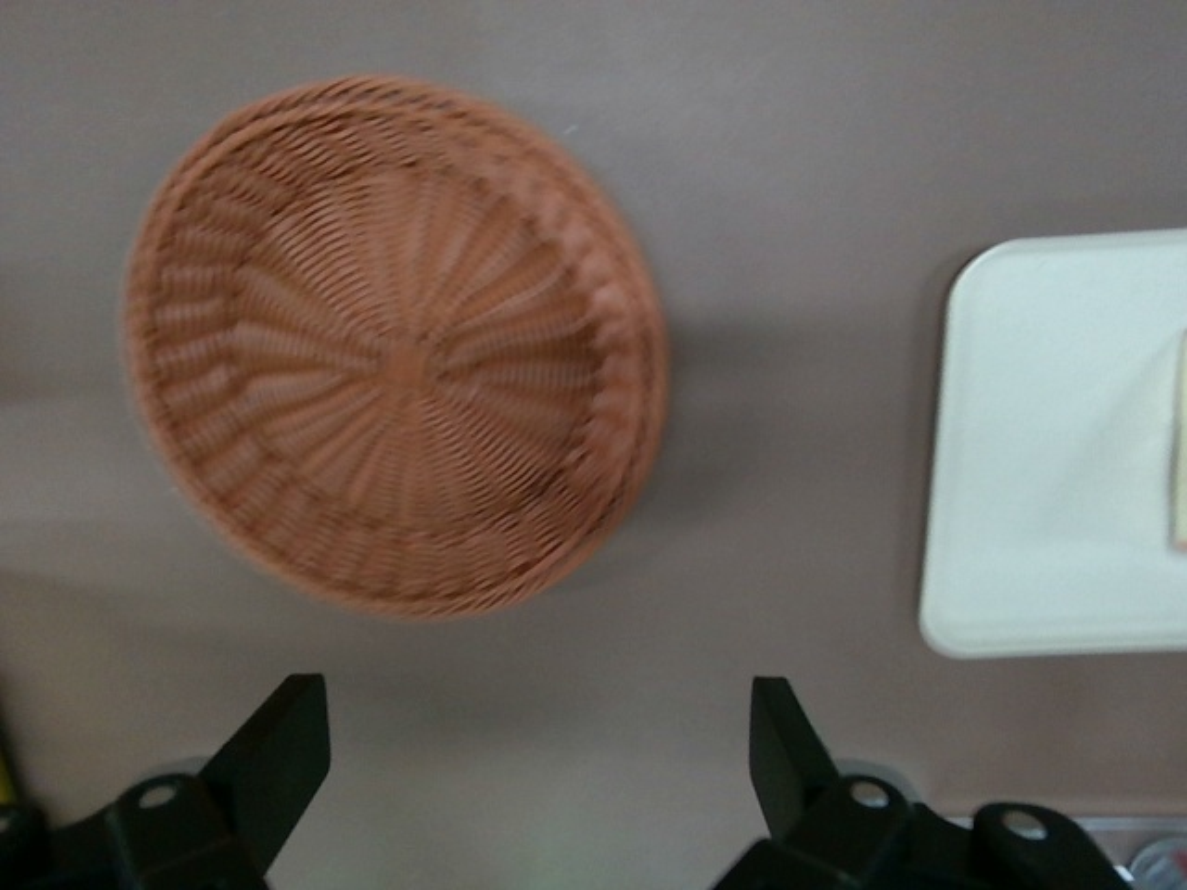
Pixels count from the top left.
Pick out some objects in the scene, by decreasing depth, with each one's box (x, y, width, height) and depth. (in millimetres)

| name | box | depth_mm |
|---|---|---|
| white plastic tray | [920, 230, 267, 426] | 456 |
| brown wicker basket | [124, 78, 544, 539] | 421 |

